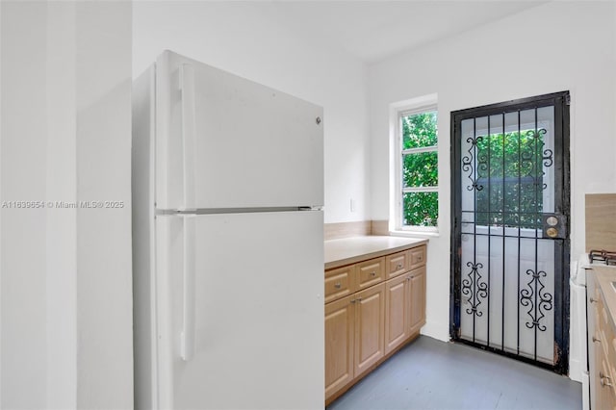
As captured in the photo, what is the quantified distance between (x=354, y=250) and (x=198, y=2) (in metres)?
1.87

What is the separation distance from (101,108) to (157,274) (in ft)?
1.71

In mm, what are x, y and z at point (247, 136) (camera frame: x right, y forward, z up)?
(-210, 1097, 240)

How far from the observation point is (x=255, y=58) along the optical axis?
223 cm

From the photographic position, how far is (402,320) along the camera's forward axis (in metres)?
2.56

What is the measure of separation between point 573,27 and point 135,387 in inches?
132

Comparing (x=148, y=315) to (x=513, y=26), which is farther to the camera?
(x=513, y=26)

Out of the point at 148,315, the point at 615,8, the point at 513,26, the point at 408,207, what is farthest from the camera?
the point at 408,207

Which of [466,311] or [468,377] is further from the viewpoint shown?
[466,311]

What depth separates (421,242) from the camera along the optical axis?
9.29 feet

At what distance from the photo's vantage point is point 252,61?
2213mm

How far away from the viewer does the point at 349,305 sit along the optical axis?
197 centimetres

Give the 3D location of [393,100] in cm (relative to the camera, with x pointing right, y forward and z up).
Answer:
(86, 318, 106)

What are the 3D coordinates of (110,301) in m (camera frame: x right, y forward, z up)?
(-0.59, 0.94, -0.29)

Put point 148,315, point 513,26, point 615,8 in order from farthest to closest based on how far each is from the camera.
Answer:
point 513,26, point 615,8, point 148,315

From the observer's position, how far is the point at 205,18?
1929 millimetres

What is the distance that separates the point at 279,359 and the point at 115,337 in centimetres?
58

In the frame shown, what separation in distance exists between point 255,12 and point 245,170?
5.54 feet

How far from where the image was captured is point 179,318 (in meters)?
0.95

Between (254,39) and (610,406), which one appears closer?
(610,406)

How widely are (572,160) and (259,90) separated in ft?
7.64

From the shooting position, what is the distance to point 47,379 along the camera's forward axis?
1.01 meters

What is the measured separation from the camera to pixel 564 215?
7.42ft
